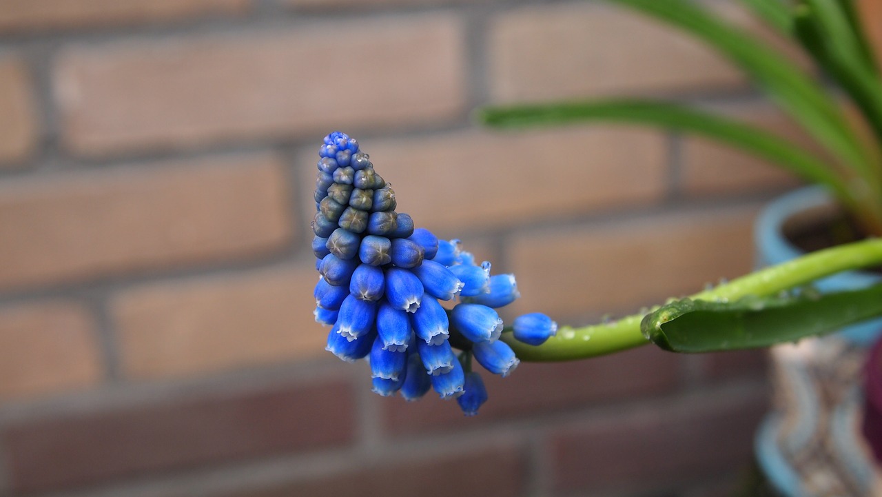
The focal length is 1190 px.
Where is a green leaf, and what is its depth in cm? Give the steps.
Location: (676, 123)
Edge pixels: (482, 109), (843, 181)
Size in pixels = sqrt((843 - 482)**2 + (181 - 109)**2) = 368 px
Physical size ~ 11.6 cm
Depth = focal length * physical size / size in pixels = 1190 * 11.6 / 368 = 37.5 cm
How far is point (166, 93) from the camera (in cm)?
46.7
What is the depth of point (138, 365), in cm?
51.1
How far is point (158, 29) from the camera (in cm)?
46.1
